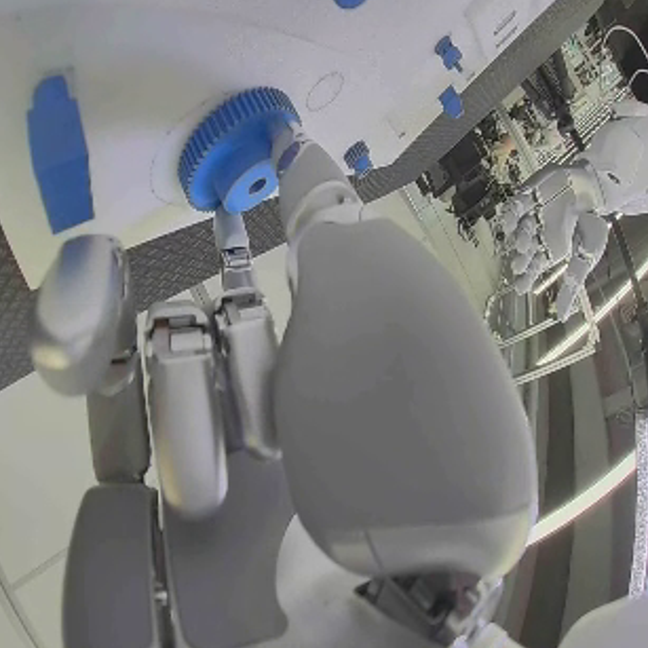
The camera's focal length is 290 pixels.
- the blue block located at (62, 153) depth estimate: 4.0 cm
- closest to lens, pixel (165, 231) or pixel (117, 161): pixel (117, 161)
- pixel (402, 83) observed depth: 17.1 cm
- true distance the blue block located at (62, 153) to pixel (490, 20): 24.6 cm
